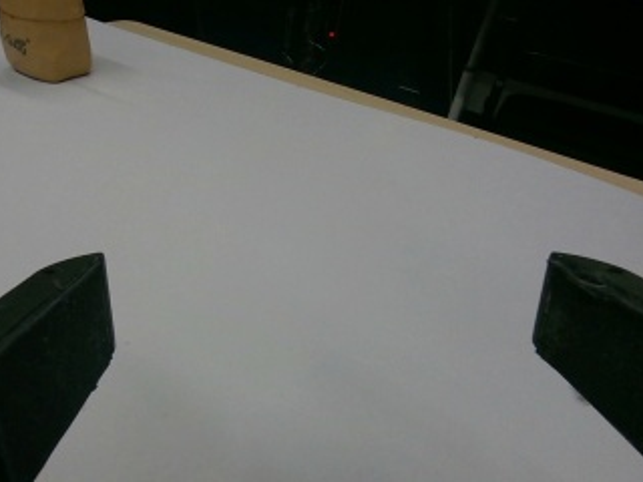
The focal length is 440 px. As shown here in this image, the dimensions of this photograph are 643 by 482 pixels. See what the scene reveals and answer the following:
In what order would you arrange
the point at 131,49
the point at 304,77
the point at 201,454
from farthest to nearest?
the point at 304,77, the point at 131,49, the point at 201,454

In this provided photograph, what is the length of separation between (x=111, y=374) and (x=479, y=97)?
1674 millimetres

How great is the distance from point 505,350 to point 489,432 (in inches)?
2.02

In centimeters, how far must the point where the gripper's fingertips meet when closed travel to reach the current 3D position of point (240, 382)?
10.2

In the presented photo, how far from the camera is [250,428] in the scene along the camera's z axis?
0.576ft

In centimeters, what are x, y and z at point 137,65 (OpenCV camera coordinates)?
(-21.0, -20.1, 48.1)

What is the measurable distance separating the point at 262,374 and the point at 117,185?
17.8 centimetres

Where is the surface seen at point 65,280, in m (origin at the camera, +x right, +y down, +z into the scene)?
(-0.044, 0.007, 0.072)

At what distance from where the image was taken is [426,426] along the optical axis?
0.190 meters

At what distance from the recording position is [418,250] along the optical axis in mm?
287

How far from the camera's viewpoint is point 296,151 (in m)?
0.368

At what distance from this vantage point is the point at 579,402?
213mm

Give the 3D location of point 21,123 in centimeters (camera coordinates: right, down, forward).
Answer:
(-24.9, -9.8, 34.0)

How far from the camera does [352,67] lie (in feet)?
6.630

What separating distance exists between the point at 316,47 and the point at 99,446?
6.794ft

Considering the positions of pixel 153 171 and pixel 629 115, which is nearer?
pixel 153 171

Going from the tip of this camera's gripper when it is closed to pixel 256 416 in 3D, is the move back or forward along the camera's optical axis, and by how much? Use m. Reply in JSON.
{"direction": "forward", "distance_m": 0.067}

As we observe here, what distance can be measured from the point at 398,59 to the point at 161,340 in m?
1.898

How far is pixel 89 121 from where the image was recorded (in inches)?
14.14

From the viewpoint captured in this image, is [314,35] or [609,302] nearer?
[609,302]

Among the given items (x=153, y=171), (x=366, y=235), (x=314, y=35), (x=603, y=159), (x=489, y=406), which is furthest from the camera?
(x=314, y=35)

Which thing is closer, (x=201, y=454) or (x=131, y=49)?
(x=201, y=454)

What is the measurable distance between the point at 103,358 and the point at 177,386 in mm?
112

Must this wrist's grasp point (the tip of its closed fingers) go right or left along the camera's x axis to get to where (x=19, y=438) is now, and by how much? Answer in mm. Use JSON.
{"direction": "left", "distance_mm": 41}

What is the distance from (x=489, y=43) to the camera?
150.2 cm

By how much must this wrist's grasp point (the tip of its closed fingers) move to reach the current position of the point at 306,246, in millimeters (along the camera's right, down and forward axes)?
(-9, -3, 160)

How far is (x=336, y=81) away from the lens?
83.05 inches
